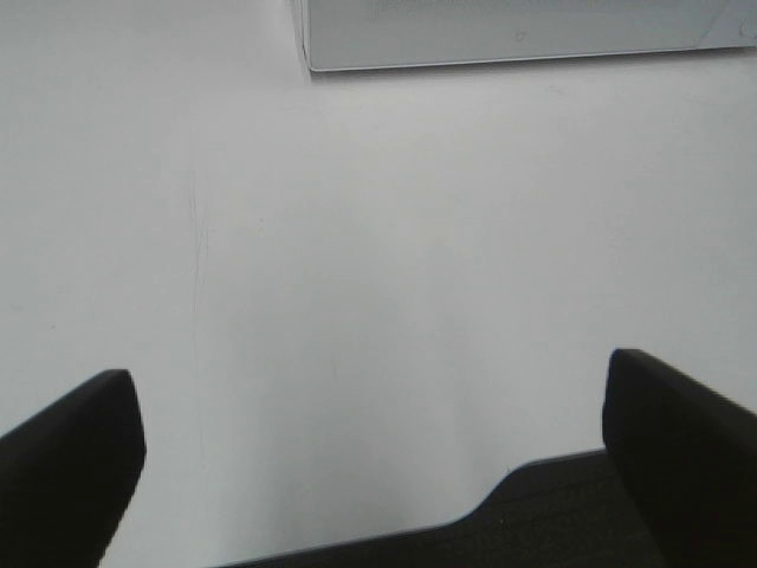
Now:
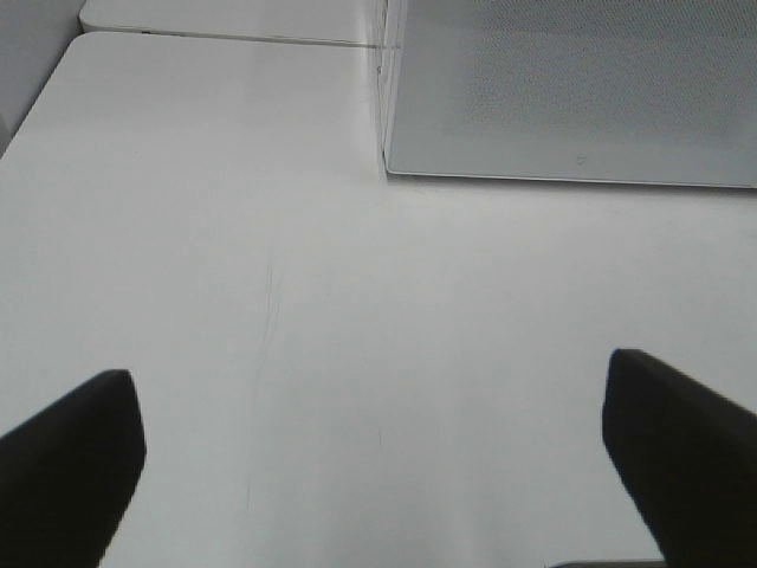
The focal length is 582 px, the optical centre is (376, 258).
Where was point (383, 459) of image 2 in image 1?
[339, 388]
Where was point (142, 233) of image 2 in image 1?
[38, 172]
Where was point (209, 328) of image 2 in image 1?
[133, 272]
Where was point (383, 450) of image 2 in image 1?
[338, 378]
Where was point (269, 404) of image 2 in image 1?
[210, 347]
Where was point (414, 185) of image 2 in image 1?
[342, 82]
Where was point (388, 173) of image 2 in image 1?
[311, 71]
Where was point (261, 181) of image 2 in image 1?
[168, 95]
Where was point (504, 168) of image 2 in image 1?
[438, 53]
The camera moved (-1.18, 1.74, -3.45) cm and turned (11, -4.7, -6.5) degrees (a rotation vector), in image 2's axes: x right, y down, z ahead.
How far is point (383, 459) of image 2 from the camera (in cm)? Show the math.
Match in image 1: (339, 388)
Lens distortion: small
With the camera's turn undone = (339, 388) rotated by (-11, 4.7, 6.5) degrees = (364, 509)
Parallax in y = 509 - 459 = 50 px
Pixels from centre = 509 - 258 = 251 px
Depth = (focal length · move down - pixels from centre · move ahead) / parallax = (582 · 1.74 - 251 · (-3.45)) / 50 = (1012.68 - (-865.95)) / 50 = 1878.63 / 50 = 37.6 cm
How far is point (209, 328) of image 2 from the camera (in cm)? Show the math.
Match in image 1: (133, 272)
Lens distortion: small
With the camera's turn undone = (133, 272) rotated by (-11, 4.7, 6.5) degrees = (177, 358)
Parallax in x = 177 - 209 = -32 px
Pixels from centre = 177 - 376 = -199 px
Depth = (focal length · move right - pixels from centre · move ahead) / parallax = (582 · (-1.18) - (-199) · (-3.45)) / (-32) = (-686.76 - 686.55) / (-32) = -1373.31 / (-32) = 42.9 cm
